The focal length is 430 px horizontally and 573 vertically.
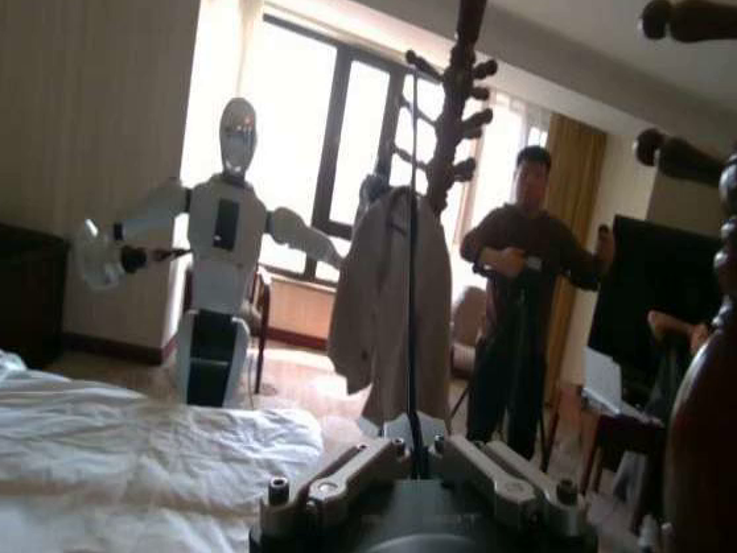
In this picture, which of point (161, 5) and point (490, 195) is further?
point (490, 195)

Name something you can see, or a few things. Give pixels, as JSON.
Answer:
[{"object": "thin black rod", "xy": [412, 333]}]

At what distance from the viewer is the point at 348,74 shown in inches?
175.30

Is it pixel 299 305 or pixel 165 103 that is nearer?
pixel 165 103

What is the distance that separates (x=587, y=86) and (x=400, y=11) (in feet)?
5.460

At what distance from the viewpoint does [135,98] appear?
3093 millimetres

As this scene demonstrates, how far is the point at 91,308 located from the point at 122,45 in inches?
54.98

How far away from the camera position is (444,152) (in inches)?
46.12

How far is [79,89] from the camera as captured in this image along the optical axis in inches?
118.39

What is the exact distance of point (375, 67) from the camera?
177.70 inches

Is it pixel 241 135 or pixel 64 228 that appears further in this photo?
pixel 64 228

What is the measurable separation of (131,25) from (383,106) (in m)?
2.364

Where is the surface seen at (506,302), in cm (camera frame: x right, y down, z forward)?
(78.4, 11.3, 240.2)

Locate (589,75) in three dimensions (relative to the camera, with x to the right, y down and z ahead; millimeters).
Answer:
(1854, -1260, 3538)

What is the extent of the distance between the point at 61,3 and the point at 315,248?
248.1cm

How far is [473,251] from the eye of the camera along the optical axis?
2.271 meters

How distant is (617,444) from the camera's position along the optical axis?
2707 millimetres

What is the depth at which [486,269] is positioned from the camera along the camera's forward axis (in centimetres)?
222.7
